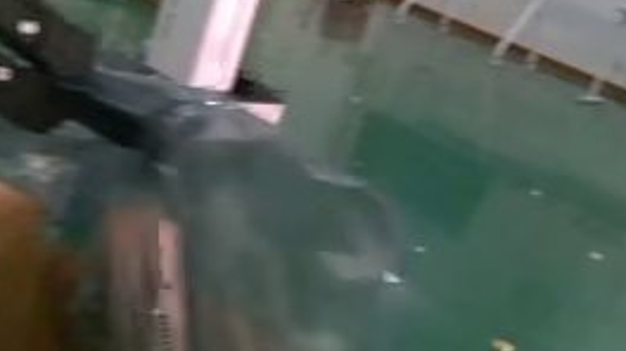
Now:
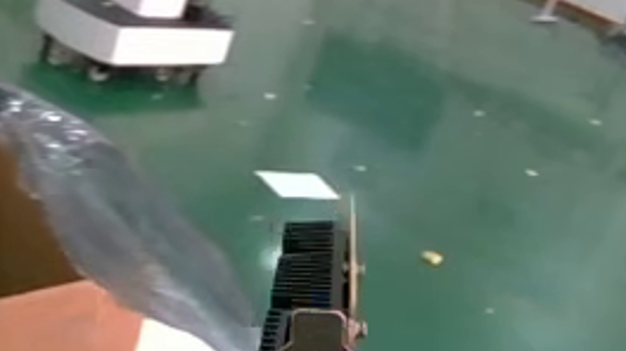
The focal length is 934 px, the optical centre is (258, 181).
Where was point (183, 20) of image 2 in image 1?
[234, 93]
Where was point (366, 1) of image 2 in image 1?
[409, 80]
